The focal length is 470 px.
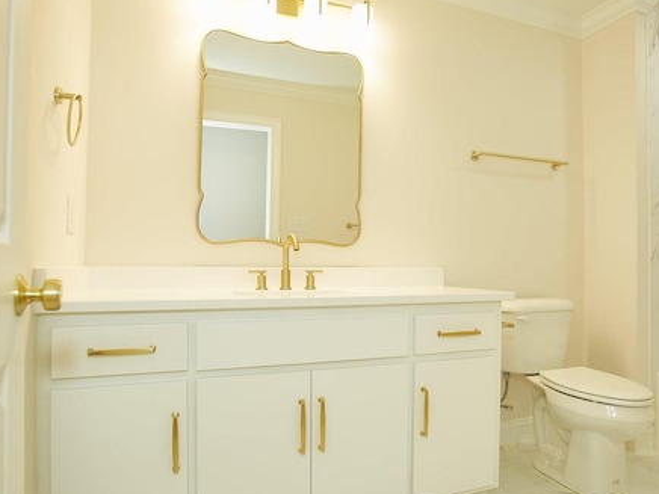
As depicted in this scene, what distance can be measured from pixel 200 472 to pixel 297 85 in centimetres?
158

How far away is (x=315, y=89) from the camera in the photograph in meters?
2.16

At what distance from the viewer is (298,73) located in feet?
6.99

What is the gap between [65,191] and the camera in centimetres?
159

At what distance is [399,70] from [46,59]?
1500 mm

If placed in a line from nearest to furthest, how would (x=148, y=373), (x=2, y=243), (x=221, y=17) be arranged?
(x=2, y=243) < (x=148, y=373) < (x=221, y=17)

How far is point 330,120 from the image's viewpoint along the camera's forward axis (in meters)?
2.17

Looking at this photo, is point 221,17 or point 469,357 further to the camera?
point 221,17

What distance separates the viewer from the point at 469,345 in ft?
5.70

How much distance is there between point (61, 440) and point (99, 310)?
0.35 m

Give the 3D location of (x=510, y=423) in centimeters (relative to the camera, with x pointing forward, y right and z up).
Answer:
(244, 100, -98)

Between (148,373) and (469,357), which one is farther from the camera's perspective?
(469,357)

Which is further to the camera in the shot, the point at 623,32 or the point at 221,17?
the point at 623,32

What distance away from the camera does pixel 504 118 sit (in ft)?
8.26

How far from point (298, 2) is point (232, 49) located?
1.26 ft

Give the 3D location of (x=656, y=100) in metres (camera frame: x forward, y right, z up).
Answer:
(2.41, 1.78, 0.80)

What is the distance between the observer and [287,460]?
1.48 meters

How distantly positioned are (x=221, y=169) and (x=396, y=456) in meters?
1.33

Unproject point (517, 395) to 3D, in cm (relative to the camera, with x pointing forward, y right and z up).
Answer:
(248, 106, -83)

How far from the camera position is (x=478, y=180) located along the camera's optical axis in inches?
96.5

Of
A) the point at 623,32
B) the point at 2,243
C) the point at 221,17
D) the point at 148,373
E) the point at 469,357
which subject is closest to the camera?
the point at 2,243

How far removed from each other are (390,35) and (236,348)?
1.70 m

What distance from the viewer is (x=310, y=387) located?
1515mm
